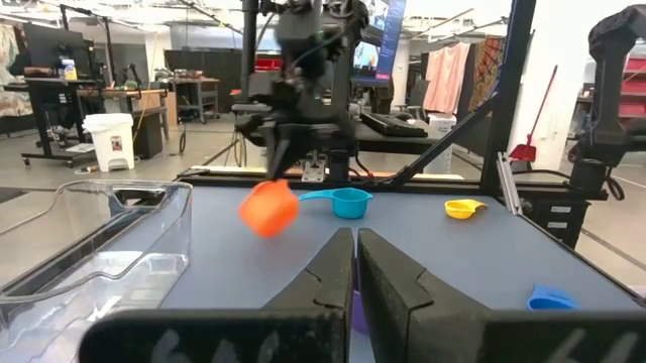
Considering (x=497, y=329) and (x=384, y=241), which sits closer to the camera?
(x=497, y=329)

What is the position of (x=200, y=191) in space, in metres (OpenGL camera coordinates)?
(-0.279, -0.014, -0.726)

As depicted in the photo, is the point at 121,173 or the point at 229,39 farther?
the point at 229,39

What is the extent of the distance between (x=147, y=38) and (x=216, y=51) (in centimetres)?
101.7

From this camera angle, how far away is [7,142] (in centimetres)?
473.4

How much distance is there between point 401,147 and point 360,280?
1079 millimetres

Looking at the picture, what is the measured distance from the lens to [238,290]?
0.382 m

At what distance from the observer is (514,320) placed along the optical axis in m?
0.035

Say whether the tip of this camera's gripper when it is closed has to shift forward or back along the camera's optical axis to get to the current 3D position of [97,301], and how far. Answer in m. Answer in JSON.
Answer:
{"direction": "forward", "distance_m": 0.243}

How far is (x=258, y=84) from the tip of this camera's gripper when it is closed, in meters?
0.357

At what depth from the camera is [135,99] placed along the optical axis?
180.85 inches

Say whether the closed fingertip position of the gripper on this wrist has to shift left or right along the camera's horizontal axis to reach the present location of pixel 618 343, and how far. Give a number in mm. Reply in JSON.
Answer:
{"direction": "right", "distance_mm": 22}

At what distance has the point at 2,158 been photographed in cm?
403.3

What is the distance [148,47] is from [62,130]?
68.78 inches

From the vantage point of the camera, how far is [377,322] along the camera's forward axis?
0.262ft

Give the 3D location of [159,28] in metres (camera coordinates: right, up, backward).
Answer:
(-2.558, 2.411, -4.998)

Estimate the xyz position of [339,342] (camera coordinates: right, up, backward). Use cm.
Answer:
(0.2, -1.8, -3.7)

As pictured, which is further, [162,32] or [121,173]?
[162,32]

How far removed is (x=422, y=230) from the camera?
1.894 feet

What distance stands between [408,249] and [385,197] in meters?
0.241

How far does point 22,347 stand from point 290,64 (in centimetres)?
41.0

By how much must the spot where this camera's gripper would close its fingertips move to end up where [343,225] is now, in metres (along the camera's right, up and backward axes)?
(0.021, -0.053, -0.473)

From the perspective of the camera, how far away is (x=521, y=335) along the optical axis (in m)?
0.036

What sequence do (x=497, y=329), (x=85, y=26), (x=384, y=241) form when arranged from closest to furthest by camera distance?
(x=497, y=329)
(x=384, y=241)
(x=85, y=26)

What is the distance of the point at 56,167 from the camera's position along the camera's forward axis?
377.8 cm

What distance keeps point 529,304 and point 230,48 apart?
5646 mm

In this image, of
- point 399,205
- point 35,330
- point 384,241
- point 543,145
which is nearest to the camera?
point 384,241
